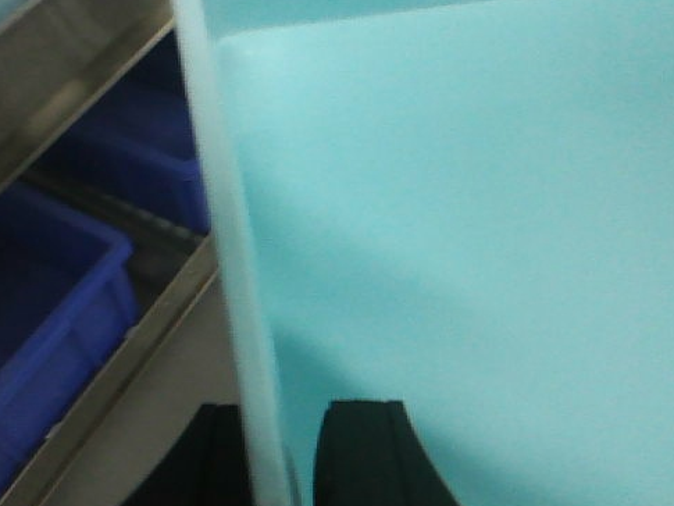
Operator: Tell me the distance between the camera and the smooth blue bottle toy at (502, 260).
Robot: Not found
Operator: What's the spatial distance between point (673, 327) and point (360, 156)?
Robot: 9.4 centimetres
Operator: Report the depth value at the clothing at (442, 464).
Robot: Not in view
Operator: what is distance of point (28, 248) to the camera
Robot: 91.5 centimetres
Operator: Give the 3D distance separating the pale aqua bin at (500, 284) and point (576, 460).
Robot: 4.6 centimetres
